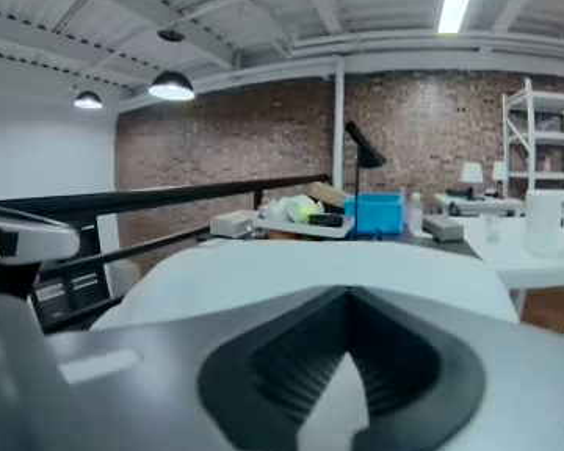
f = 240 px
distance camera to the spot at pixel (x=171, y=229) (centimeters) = 488
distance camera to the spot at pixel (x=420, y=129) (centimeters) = 237
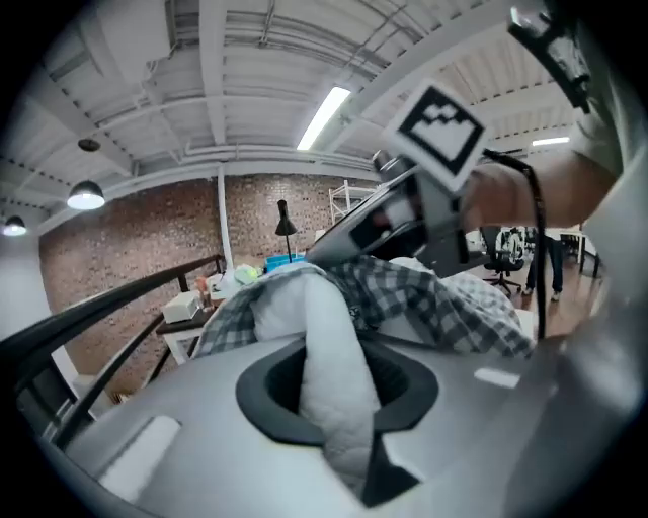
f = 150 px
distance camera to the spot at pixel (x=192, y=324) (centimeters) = 52
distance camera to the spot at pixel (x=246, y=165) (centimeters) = 243
